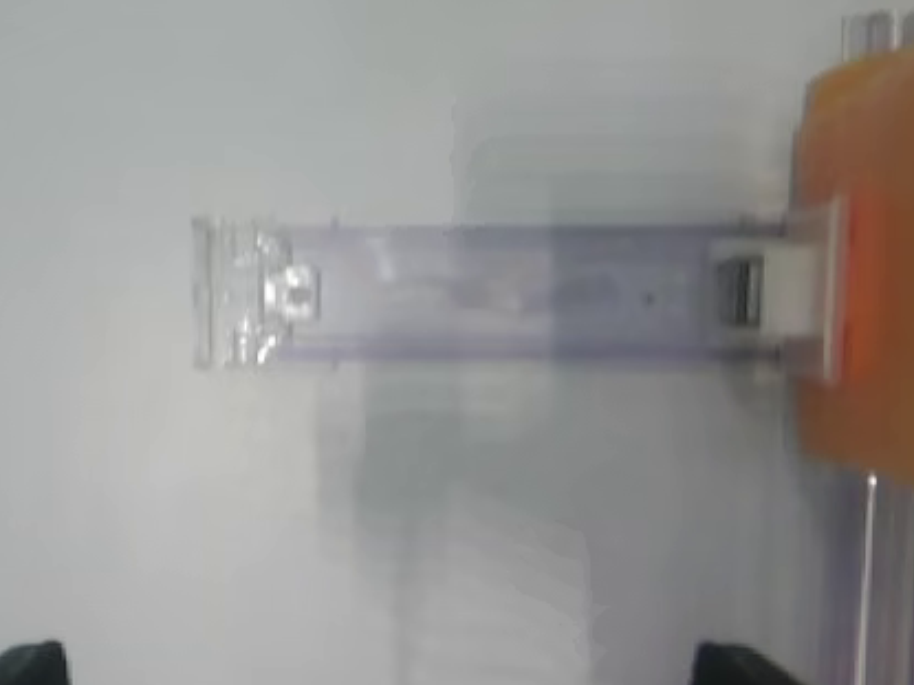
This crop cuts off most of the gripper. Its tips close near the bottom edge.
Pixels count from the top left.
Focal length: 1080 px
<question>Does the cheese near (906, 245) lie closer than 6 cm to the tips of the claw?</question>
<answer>no</answer>
